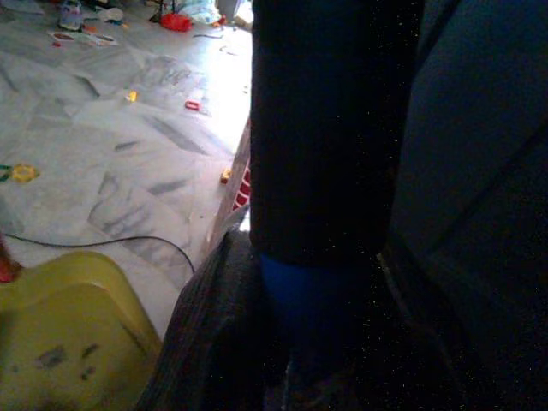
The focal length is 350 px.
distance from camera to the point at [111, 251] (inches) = 39.4
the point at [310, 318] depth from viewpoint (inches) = 2.5
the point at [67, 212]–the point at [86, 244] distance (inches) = 5.5
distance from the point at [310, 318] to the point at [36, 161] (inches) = 54.1
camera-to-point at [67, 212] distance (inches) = 41.3
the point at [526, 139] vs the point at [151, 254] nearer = point at [526, 139]
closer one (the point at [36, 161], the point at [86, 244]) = point at [86, 244]
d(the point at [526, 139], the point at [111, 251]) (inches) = 39.2
